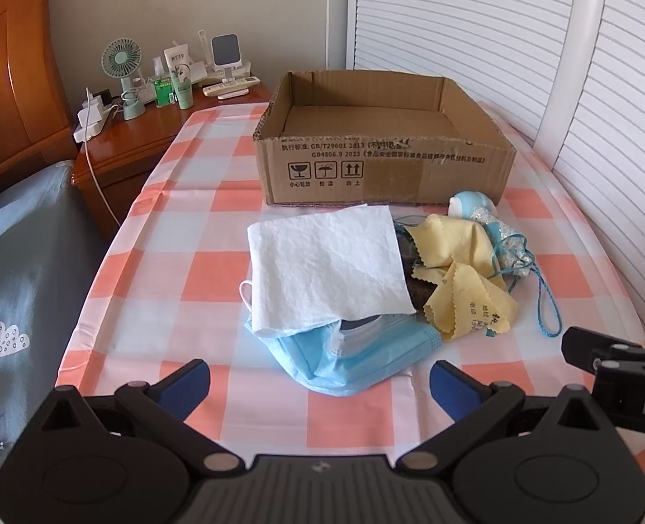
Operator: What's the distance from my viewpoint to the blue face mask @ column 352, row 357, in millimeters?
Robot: I'd say 192 millimeters.
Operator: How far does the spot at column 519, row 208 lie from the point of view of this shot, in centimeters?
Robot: That's 34.4 centimeters.
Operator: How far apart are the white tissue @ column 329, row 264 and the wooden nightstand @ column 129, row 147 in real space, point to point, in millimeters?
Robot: Best guess: 566 millimeters.
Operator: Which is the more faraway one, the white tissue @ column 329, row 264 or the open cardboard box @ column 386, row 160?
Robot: The farther one is the open cardboard box.
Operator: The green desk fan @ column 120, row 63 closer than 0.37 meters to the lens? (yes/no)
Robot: no
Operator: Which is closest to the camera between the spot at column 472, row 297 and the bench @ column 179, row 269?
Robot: Looks like the spot at column 472, row 297.
